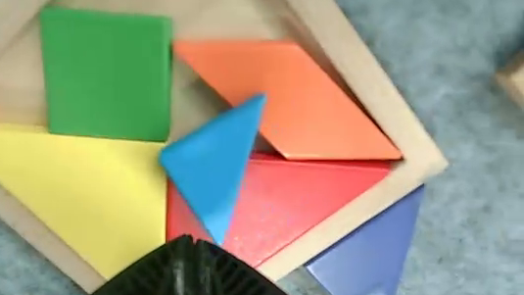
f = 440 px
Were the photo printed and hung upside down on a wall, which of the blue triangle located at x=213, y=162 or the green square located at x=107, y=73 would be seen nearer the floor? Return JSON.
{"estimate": "the green square"}
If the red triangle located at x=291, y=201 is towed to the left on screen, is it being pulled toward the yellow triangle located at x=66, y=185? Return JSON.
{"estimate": "yes"}
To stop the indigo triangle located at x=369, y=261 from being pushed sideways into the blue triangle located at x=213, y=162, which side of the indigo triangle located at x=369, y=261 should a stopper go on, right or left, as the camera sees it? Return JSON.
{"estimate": "left"}
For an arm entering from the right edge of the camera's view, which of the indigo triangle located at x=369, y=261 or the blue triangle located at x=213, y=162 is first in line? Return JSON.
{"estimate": "the indigo triangle"}
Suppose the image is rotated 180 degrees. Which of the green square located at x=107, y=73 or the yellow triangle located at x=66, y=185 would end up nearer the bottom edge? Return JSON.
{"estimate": "the green square"}
